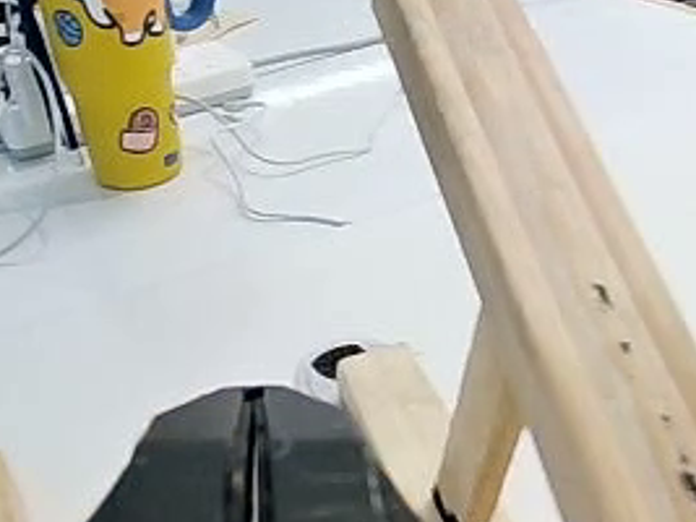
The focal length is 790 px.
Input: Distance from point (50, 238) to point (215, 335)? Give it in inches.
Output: ~7 inches.
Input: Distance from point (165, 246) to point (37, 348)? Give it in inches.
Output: ~5 inches.
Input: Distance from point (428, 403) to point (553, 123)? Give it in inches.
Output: ~6 inches.
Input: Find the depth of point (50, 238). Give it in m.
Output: ~0.52 metres.
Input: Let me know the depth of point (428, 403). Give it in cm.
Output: ~32 centimetres.
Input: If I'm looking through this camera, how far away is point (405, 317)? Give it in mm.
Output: ~431 millimetres.
